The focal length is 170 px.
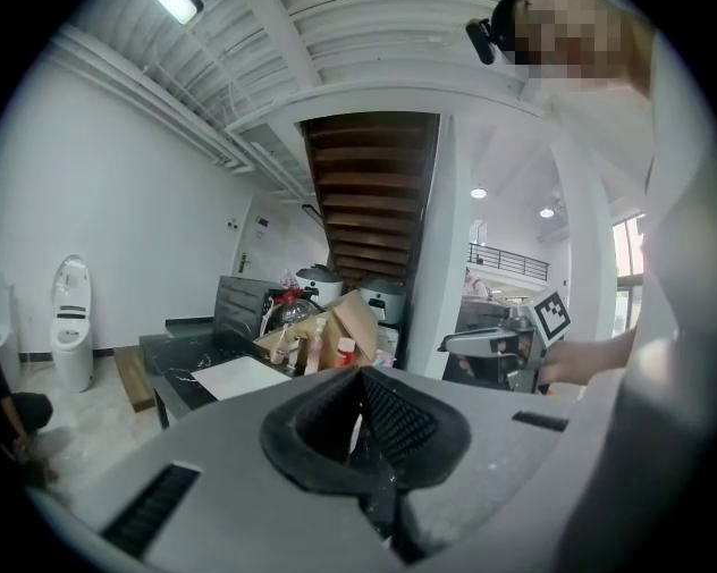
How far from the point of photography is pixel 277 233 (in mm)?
3369

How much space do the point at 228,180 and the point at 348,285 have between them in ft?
8.561

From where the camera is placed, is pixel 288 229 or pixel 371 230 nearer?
pixel 371 230

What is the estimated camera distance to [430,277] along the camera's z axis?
4.503ft

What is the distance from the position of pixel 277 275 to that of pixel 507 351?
406.2cm

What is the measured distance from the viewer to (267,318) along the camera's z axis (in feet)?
3.277

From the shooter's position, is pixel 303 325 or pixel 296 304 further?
pixel 296 304

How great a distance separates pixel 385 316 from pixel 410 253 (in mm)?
1195

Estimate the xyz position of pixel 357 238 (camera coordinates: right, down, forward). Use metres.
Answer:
(-0.009, -0.716, 2.499)

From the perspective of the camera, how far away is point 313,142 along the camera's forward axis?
1.522 meters

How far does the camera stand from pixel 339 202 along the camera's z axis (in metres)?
2.053

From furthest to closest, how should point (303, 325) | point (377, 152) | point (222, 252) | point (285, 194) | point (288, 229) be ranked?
point (288, 229) > point (285, 194) > point (222, 252) > point (377, 152) > point (303, 325)

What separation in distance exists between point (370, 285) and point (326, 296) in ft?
1.597

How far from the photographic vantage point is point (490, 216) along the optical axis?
5.516 meters

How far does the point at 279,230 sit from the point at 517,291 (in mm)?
8802

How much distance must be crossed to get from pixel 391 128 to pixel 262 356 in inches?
79.01

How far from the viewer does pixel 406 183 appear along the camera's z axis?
5.307ft

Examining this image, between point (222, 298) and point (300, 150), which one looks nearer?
point (222, 298)

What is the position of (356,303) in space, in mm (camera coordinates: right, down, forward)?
(-10, 98, 977)

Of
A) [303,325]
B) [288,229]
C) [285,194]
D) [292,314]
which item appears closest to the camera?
[303,325]

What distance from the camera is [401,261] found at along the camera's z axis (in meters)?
2.586

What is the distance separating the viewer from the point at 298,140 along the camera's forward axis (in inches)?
57.98

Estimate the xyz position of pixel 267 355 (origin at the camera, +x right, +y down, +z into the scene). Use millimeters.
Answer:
(-457, 348, 765)
